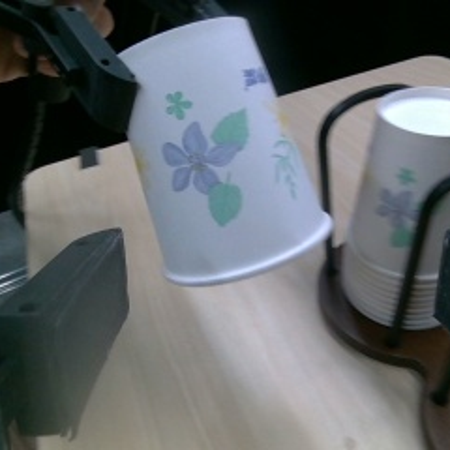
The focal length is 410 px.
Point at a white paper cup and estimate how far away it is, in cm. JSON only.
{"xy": [239, 216], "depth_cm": 14.0}
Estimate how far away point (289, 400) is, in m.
0.228
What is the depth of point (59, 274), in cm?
7.3
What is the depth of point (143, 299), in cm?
29.8
